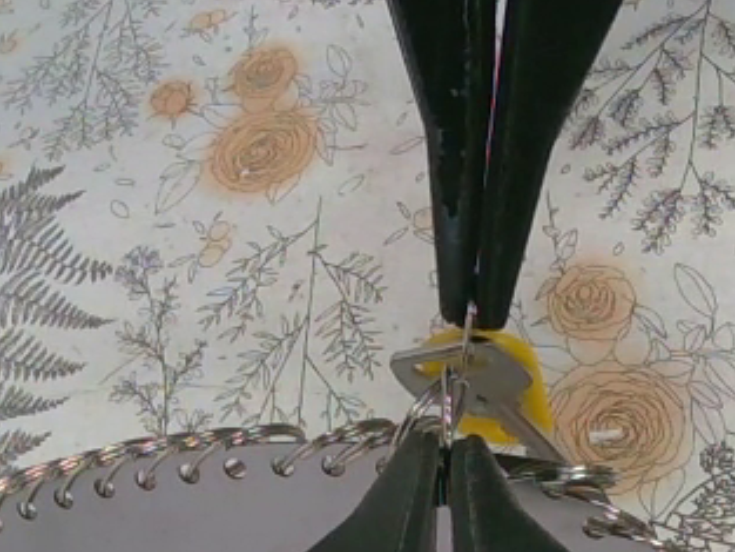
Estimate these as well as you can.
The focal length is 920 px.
pixel (17, 466) depth from viewpoint ... 0.30 m
measured depth of pixel (456, 116) ... 0.13 m
line length pixel (66, 224) to pixel (719, 193) ... 0.23 m
